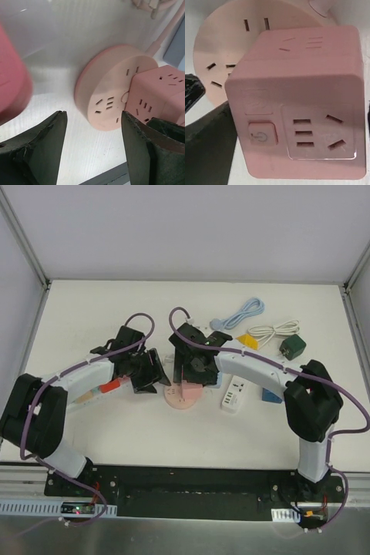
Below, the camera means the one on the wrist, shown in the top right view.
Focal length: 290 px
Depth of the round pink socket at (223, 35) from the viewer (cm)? 18.0 centimeters
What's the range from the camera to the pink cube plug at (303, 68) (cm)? 11.7 centimeters
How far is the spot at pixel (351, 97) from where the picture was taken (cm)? 11.2 centimeters
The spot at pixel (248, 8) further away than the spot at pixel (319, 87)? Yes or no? Yes
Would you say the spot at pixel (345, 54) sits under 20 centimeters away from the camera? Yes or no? Yes
